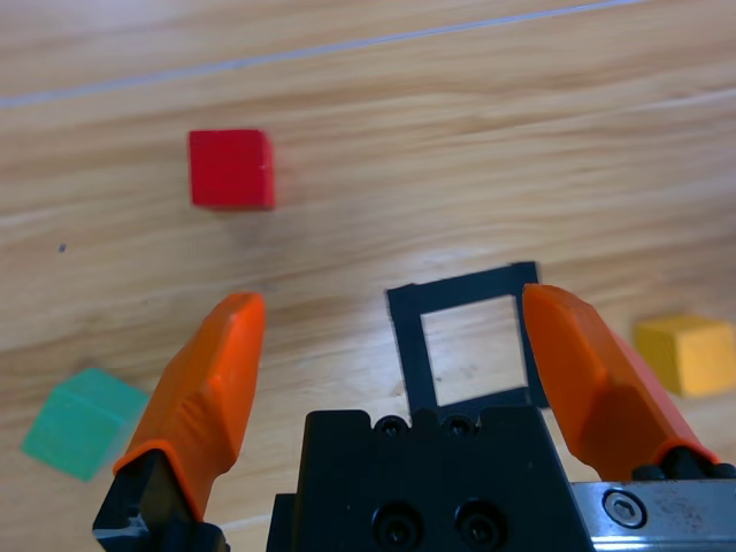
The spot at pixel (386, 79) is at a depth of 11 inches.
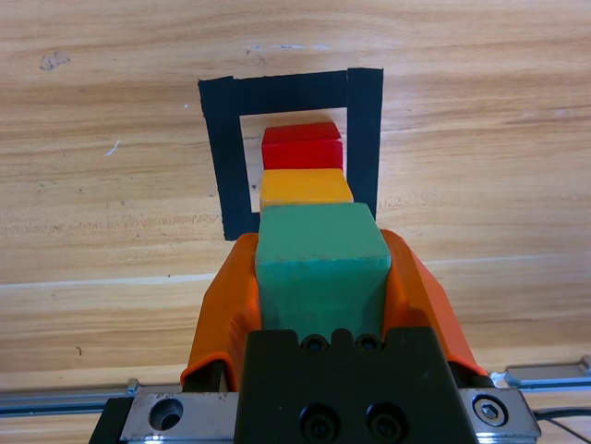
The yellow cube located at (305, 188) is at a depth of 6 inches.
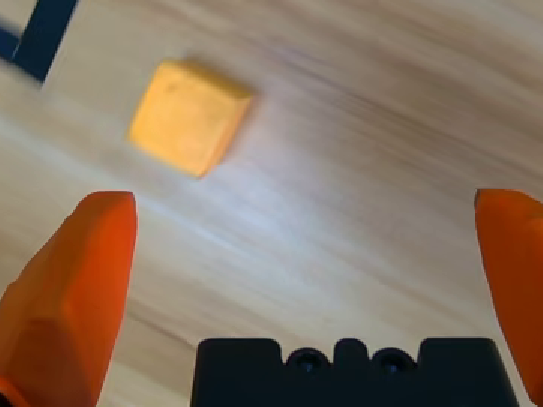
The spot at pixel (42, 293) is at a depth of 4 inches.
